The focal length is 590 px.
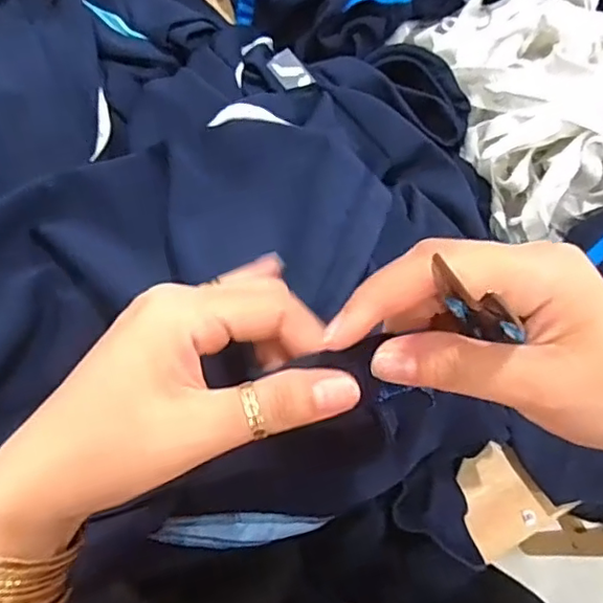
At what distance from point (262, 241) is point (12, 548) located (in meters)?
0.218

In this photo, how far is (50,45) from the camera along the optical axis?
489 mm

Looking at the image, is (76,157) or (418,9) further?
(418,9)

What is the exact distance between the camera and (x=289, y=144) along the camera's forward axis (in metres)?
0.423

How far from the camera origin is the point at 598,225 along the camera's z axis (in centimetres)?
53.6

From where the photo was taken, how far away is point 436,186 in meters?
0.471

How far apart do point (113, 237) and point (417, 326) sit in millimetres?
262

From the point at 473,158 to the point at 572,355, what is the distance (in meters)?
0.354

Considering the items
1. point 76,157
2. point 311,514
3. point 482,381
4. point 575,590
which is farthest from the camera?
point 575,590

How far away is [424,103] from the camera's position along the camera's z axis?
489 mm

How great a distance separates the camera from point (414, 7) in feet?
1.734

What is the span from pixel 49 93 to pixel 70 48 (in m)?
0.051

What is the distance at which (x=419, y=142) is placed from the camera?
476 mm

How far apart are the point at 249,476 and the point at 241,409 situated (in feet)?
0.712

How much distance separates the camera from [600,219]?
21.23 inches

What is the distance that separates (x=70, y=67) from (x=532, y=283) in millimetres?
441

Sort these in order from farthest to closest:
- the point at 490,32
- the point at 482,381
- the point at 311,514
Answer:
the point at 490,32
the point at 311,514
the point at 482,381

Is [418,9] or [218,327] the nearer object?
[218,327]

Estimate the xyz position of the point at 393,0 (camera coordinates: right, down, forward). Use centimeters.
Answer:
(7.9, -26.1, 50.9)

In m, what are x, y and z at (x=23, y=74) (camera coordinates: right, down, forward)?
(-0.227, -0.185, 0.470)

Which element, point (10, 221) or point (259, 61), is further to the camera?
point (259, 61)

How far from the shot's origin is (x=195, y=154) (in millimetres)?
415

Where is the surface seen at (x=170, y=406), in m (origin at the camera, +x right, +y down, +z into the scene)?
(-0.043, 0.034, 0.194)
